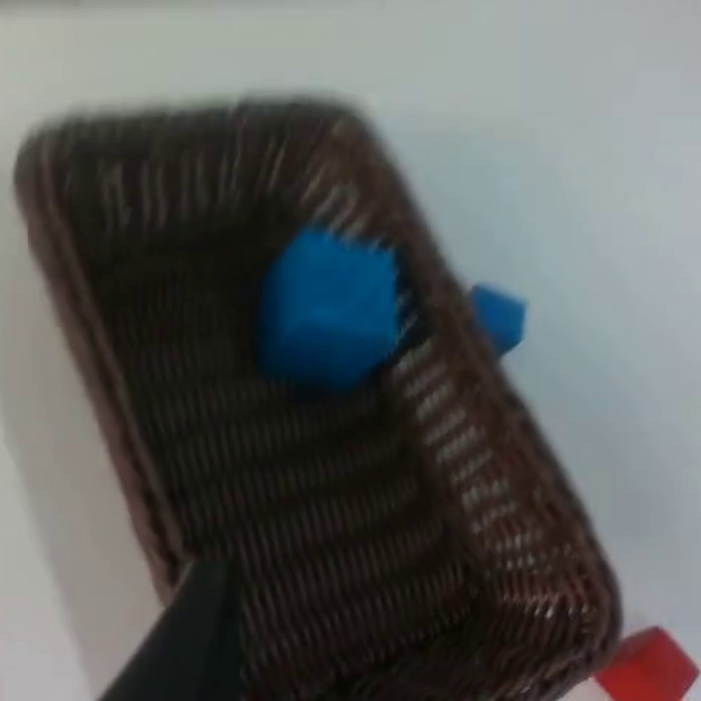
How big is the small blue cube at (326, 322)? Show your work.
Actual span ≈ 7.2 cm
Edges: (311, 386), (347, 242)
Span in the image = sqrt((347 - 311)^2 + (386 - 242)^2) = 148 px
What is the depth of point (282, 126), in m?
0.443
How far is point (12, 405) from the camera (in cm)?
40.3
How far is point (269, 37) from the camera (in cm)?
56.1
